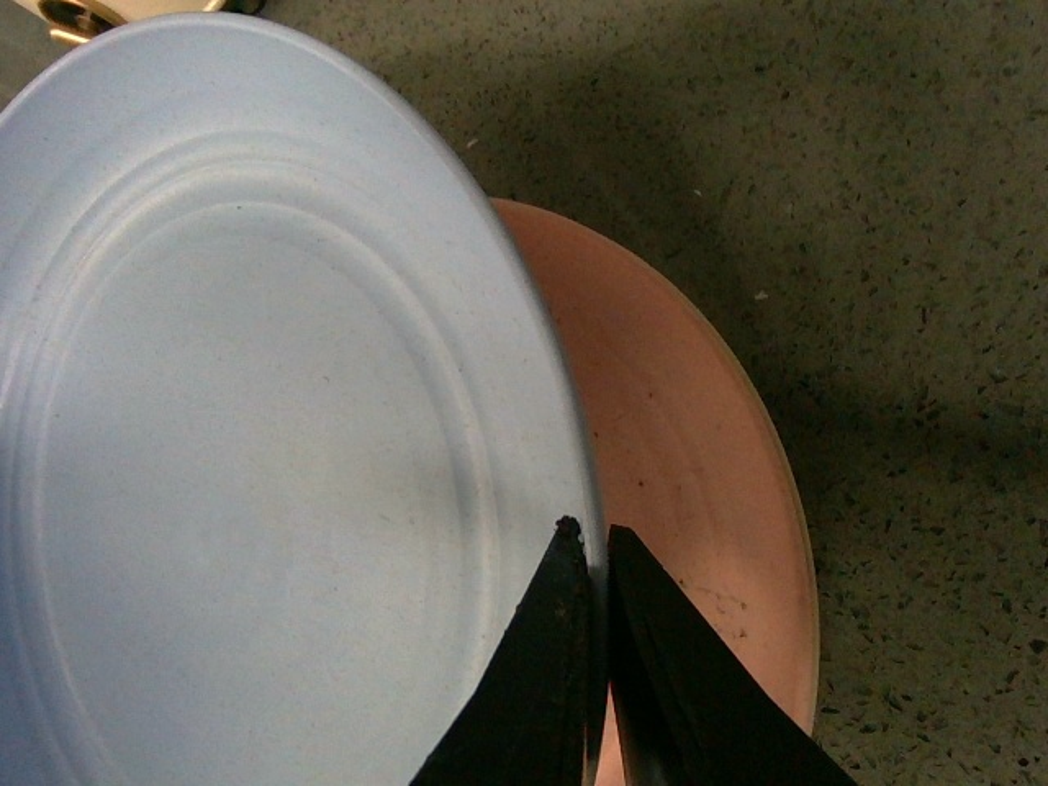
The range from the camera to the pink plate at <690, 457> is 15.2 centimeters.
